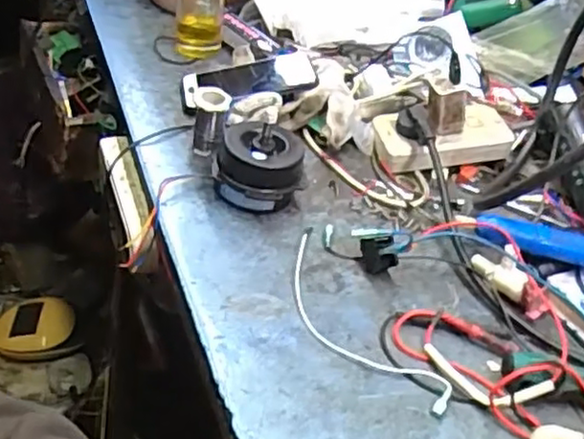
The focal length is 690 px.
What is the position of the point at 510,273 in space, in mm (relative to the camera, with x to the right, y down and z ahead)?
(196, 47, 638)

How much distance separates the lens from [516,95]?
913mm

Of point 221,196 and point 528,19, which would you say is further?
point 528,19

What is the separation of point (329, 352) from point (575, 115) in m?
0.409

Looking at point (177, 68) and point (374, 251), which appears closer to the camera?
point (374, 251)

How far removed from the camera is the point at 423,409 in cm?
53.1

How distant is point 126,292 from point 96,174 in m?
0.481

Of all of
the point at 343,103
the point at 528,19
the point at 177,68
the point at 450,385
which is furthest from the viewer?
the point at 528,19

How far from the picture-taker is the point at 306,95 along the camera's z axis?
2.571 ft

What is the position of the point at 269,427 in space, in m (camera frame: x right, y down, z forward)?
(-0.016, 0.143, 0.489)

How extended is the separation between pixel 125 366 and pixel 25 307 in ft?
0.877

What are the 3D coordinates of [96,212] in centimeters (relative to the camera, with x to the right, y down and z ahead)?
(-41.8, -1.6, 145.3)

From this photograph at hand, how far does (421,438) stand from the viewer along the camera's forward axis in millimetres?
513

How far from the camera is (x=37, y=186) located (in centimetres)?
153.0

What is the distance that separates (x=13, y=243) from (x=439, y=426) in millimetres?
1309

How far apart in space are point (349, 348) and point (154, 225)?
214mm

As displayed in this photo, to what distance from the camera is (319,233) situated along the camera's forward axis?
0.662m

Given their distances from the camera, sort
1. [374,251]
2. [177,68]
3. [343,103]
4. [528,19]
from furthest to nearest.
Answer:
1. [528,19]
2. [177,68]
3. [343,103]
4. [374,251]

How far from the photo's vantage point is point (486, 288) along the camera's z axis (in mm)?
639

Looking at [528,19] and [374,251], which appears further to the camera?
[528,19]

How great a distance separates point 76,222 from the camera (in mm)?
1483

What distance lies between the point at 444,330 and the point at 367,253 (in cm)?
9.3

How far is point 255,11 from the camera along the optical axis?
0.973 m
